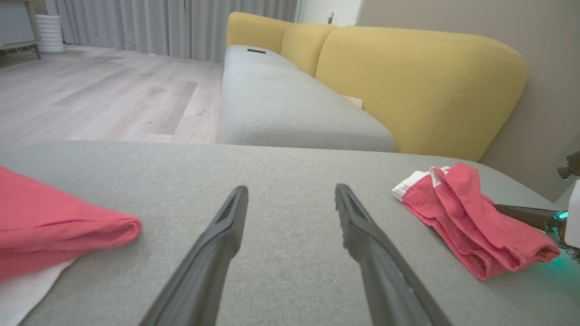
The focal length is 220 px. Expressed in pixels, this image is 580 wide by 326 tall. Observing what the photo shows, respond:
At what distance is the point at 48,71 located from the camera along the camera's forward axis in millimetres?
1725

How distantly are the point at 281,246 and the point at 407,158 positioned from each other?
15.98 inches

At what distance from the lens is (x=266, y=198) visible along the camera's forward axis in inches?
10.91

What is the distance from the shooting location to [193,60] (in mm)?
3150

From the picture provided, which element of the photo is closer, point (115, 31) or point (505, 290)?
point (505, 290)

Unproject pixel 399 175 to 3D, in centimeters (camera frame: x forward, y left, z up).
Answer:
(39.3, -19.6, -0.5)

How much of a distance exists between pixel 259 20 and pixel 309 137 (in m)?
2.480

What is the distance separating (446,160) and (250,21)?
2665 millimetres

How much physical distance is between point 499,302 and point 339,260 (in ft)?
0.560

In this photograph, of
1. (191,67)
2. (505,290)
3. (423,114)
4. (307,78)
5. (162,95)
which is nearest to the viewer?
(505,290)

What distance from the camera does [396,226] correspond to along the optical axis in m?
0.274

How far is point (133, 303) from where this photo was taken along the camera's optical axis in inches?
6.21

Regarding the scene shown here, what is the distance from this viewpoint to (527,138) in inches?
26.91

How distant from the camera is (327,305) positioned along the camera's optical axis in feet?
0.596

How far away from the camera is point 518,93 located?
0.661 meters

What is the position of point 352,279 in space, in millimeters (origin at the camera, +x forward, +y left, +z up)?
(204, -58, -100)

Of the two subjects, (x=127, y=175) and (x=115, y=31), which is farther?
(x=115, y=31)
